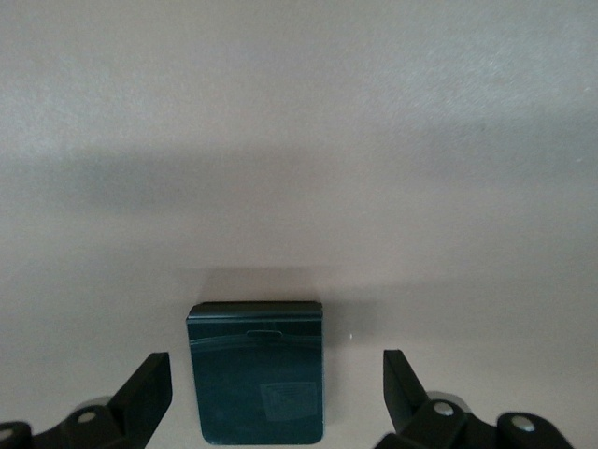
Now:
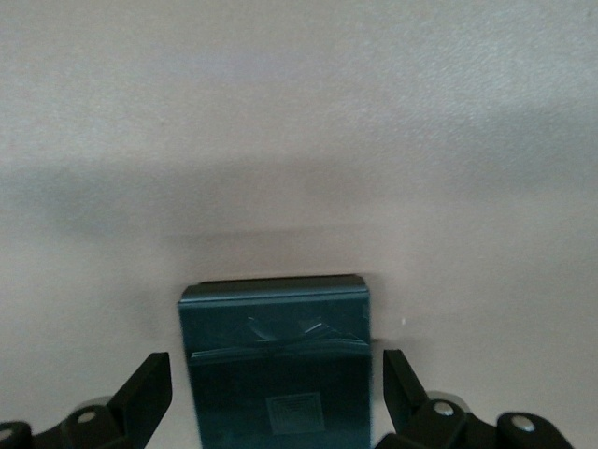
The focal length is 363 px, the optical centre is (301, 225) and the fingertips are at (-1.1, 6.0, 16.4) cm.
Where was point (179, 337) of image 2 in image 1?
[183, 341]
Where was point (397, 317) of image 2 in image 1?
[346, 333]
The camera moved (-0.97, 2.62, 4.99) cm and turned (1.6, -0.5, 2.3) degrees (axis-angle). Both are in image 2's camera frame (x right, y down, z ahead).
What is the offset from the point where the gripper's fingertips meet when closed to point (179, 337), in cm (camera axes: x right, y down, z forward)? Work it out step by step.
Same point in image 1: (183, 341)
Lens distortion: small
With the camera's turn undone = (183, 341) rotated by (-1.6, 0.5, -2.3) degrees = (190, 357)
Parallax in y = 357 − 337 = 20 px
Pixels from centre = 357 − 225 = 132 px
Depth = (focal length × move down − pixels from centre × move ahead) ÷ parallax = (363 × 2.62 − 132 × 4.99) ÷ 20 = (951.06 − 658.68) ÷ 20 = 292.38 ÷ 20 = 14.6 cm
Right of the camera = (x − centre x) × depth ÷ focal length = (179 − 301) × 14.6 ÷ 363 = -4.9 cm
Down from the camera = (y − centre y) × depth ÷ focal length = (337 − 225) × 14.6 ÷ 363 = 4.5 cm
From the fingertips = (right, down, depth) − fingertips = (-4.9, 4.5, 14.6) − (-1.1, 6.0, 16.4) = (-3.8, -1.5, -1.8) cm
Is that point where the fingertips would close? maybe
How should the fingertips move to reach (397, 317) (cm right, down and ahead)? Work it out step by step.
Same point in image 1: (346, 333)
Lens distortion: small
With the camera's turn undone = (346, 333) rotated by (-1.6, 0.5, -2.3) degrees = (354, 342)
Parallax in x = 354 − 397 = -43 px
Pixels from centre = 354 − 301 = 53 px
Depth = (focal length × move right − pixels from centre × move ahead) ÷ parallax = (363 × (-0.97) − 53 × 4.99) ÷ (-43) = (-352.11 − 264.47) ÷ (-43) = -616.58 ÷ (-43) = 14.3 cm
Right of the camera = (x − centre x) × depth ÷ focal length = (397 − 301) × 14.3 ÷ 363 = 3.8 cm
Down from the camera = (y − centre y) × depth ÷ focal length = (317 − 225) × 14.3 ÷ 363 = 3.6 cm
From the fingertips = (right, down, depth) − fingertips = (3.8, 3.6, 14.3) − (-1.1, 6.0, 16.4) = (4.9, -2.4, -2.1) cm
Is that point where the fingertips would close? no
